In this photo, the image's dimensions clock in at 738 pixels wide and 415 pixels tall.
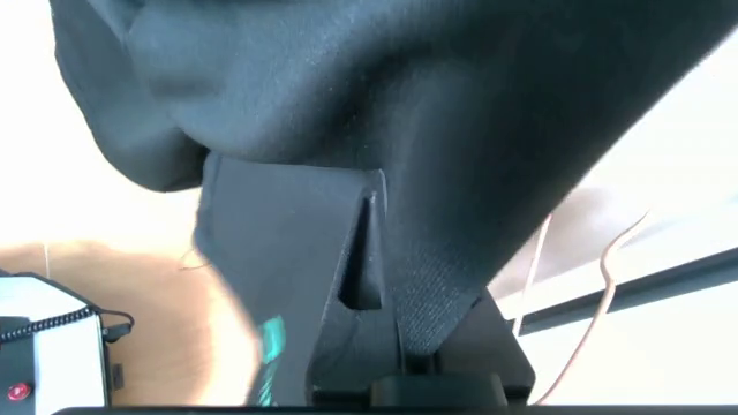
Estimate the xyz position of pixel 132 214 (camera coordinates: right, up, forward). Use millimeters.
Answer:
(-675, -18, 1064)

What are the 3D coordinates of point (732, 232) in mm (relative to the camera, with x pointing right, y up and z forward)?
(402, -26, 401)

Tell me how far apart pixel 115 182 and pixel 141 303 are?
368 millimetres

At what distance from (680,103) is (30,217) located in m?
1.398

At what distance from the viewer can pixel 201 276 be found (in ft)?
3.510

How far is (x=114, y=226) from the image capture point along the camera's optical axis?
104.9 centimetres

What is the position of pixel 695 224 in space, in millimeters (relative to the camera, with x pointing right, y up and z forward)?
(381, -18, 422)

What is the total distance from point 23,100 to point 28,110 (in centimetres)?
3.2

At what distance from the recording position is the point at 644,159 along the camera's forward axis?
48.8 cm

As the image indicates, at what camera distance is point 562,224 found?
23.68 inches

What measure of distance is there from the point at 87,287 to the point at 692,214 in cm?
126.5

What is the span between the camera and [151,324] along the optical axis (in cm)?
99.3

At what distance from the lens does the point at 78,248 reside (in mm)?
1006

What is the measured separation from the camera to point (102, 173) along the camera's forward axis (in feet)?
3.550

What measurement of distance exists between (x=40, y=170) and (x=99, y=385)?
67.5 centimetres

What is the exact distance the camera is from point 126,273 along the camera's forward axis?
1.023m

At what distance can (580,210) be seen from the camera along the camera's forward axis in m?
0.573

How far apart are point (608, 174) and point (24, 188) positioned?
4.458 feet
